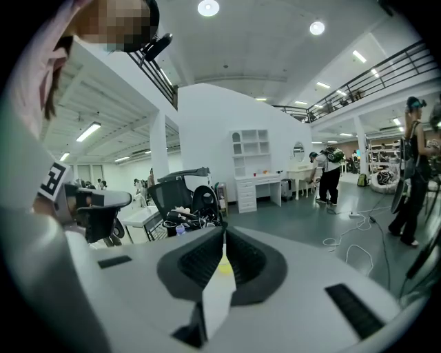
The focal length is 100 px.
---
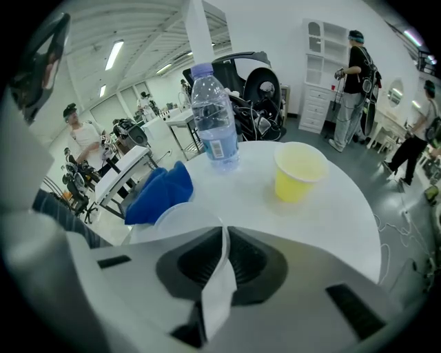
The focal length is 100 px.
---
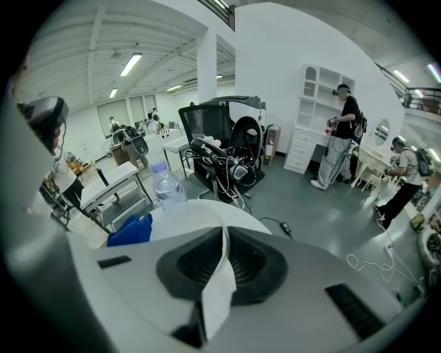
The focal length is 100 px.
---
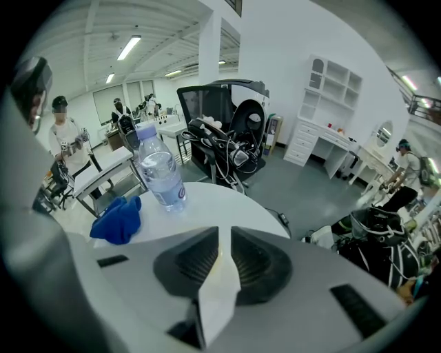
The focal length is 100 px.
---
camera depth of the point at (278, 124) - 1.4 metres
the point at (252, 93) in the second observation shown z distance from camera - 0.7 metres
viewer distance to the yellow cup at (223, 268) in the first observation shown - 0.3 metres
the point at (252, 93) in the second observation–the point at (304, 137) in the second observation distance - 1.2 metres
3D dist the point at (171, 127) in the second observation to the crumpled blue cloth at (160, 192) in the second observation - 1.6 metres
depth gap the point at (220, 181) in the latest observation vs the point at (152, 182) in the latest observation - 0.5 metres
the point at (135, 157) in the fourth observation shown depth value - 2.0 metres
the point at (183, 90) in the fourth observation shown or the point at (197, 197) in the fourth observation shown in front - the point at (197, 197) in the fourth observation shown
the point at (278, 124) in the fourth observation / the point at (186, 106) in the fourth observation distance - 1.4 metres
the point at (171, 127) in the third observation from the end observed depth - 1.4 metres
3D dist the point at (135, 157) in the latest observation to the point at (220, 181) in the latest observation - 2.6 metres
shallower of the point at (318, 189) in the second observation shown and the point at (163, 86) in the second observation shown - the point at (318, 189) in the second observation shown
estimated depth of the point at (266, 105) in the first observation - 2.5 metres
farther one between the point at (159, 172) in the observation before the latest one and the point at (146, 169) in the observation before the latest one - the point at (146, 169) in the observation before the latest one
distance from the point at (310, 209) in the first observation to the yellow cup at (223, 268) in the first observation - 2.3 metres
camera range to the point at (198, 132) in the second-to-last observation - 0.8 metres
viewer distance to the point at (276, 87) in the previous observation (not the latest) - 1.5 metres
